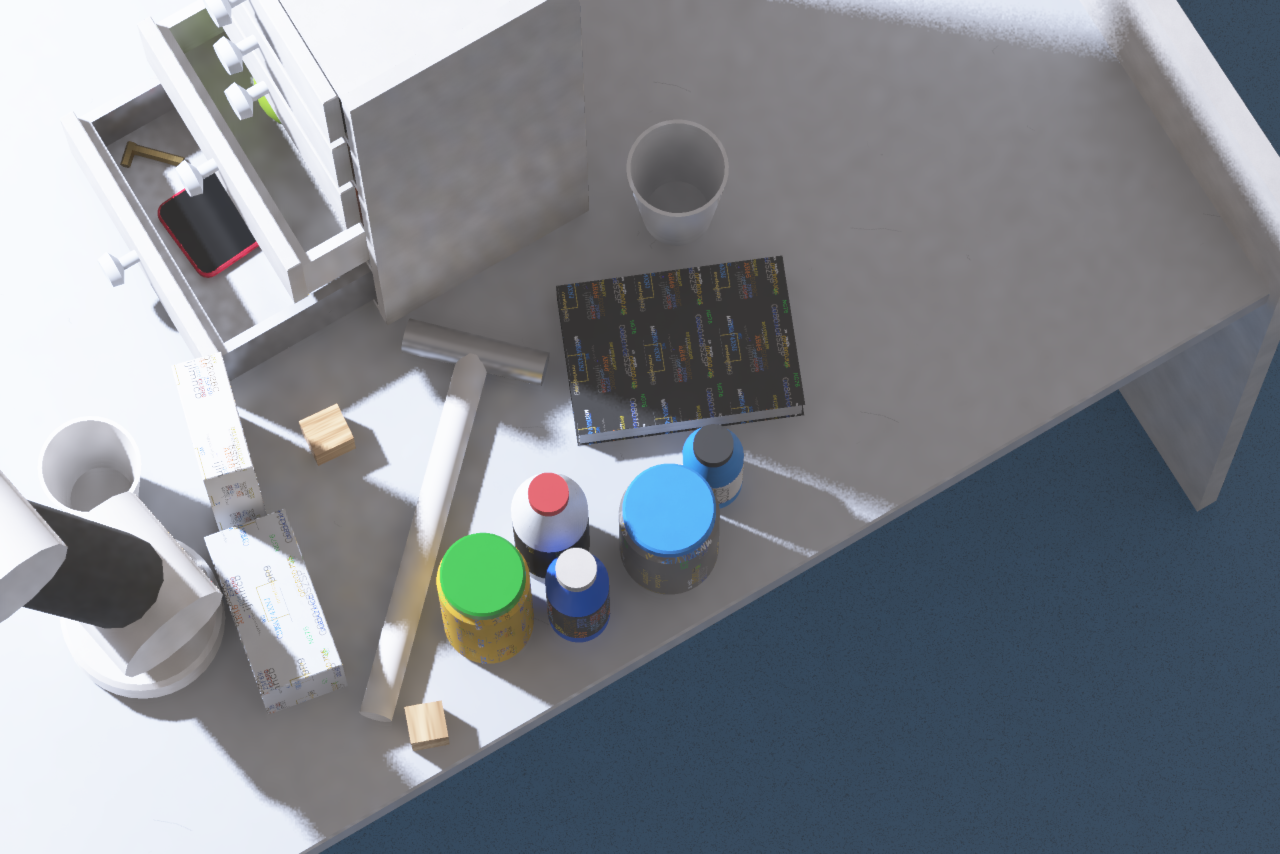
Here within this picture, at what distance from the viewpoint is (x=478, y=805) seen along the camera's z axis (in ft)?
15.302

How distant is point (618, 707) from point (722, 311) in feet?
2.285

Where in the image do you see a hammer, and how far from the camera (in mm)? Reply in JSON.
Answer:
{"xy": [438, 487], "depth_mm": 4050}

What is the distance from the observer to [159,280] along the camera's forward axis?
4.019m

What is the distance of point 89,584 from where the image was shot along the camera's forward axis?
372.3cm

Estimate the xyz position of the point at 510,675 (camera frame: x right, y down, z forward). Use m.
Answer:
(-0.097, 0.187, 4.038)

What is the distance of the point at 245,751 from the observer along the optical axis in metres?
4.023

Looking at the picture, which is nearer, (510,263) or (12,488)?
(12,488)

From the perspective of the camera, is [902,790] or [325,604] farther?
[902,790]

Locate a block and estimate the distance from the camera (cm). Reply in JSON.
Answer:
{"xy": [327, 434], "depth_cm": 405.6}

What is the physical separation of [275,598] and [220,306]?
255mm

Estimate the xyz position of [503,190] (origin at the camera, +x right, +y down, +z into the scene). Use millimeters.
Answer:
(-101, -175, 3967)

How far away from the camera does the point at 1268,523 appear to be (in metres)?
4.728

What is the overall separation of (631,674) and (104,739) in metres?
0.776

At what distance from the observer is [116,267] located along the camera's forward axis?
13.292ft

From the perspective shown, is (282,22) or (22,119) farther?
(22,119)

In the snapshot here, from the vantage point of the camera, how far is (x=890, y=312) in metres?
4.111

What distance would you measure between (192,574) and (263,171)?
0.322 metres

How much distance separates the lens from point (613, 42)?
417.0cm
